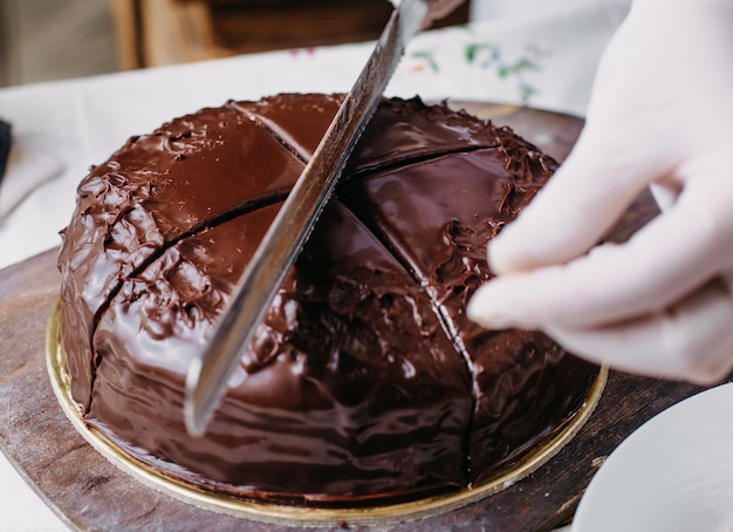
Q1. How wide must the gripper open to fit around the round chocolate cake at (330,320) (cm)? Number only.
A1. 22.5

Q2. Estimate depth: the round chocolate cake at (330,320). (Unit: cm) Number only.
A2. 51.6

